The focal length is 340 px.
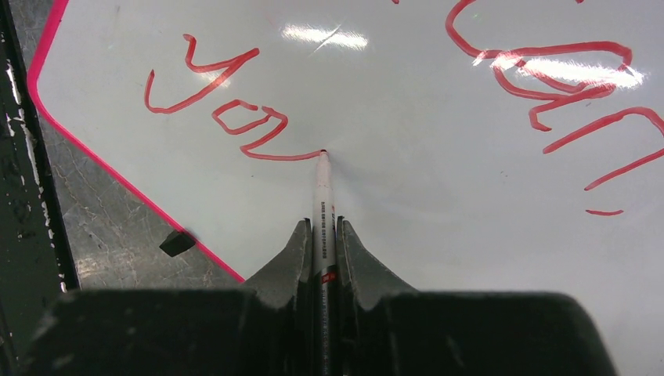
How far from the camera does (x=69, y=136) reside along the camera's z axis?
218 mm

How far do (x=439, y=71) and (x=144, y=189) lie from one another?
0.200 metres

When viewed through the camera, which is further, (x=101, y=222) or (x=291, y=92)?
(x=101, y=222)

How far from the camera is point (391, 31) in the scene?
148 mm

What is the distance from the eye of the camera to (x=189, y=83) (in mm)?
182

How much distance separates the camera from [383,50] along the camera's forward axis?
0.152 m

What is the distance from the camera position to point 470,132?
16.3cm

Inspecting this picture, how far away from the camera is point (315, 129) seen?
7.11 inches

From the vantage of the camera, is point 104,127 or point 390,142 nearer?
point 390,142

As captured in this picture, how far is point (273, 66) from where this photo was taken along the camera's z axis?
0.549ft

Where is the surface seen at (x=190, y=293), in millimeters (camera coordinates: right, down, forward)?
(-14, 10, 33)

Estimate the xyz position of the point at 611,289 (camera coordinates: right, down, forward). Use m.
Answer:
(0.161, 0.057, 0.192)

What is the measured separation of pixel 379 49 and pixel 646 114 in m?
0.117

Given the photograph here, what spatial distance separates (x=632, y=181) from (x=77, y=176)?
0.341 m

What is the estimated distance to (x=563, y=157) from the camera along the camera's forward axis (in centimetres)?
16.0

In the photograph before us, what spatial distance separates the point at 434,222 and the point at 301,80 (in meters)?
0.108

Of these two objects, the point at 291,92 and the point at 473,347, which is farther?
the point at 291,92

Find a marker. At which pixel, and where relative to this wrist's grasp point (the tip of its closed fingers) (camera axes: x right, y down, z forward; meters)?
[321,203], offset (-0.002, -0.011, -0.002)
